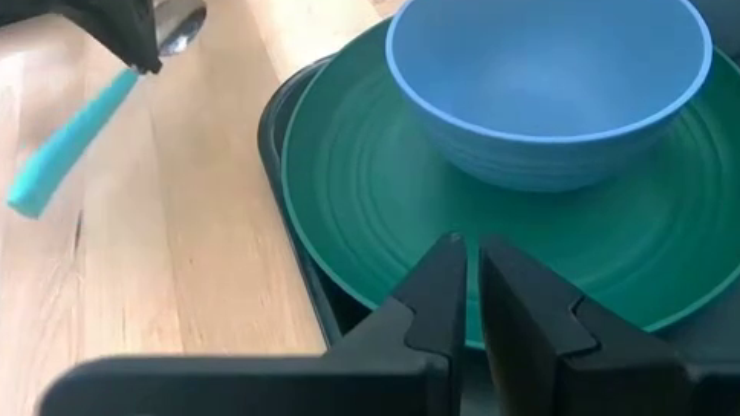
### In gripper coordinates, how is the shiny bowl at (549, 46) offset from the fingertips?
It needs 60 millimeters right, 25 millimeters up and 209 millimeters forward.

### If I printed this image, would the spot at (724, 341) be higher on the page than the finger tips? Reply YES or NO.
NO.

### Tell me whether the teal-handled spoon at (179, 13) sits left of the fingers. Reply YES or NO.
YES

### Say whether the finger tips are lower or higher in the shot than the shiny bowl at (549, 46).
The finger tips are lower in the shot.

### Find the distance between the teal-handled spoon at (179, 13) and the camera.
Looks like 357 millimeters.

